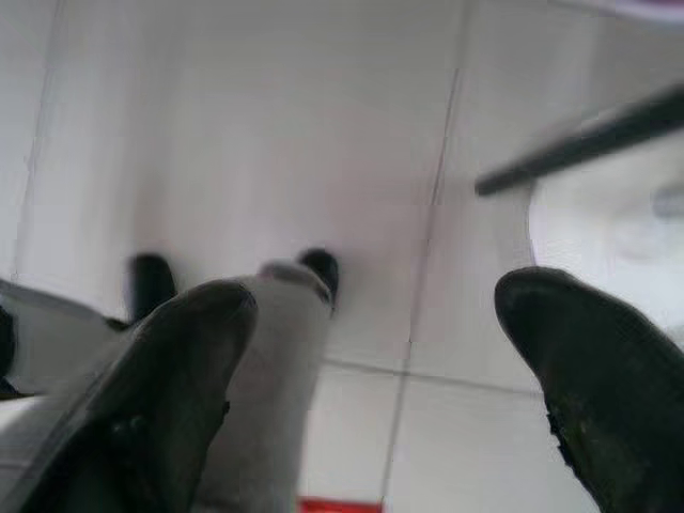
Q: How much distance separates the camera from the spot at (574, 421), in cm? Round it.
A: It's about 8 centimeters away.
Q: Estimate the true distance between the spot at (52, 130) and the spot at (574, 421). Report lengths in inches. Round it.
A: That's roughly 30 inches.
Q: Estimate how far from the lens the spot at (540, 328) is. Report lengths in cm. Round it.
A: 9 centimeters from the camera.
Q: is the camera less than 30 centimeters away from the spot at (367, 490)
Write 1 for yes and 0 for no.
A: 0
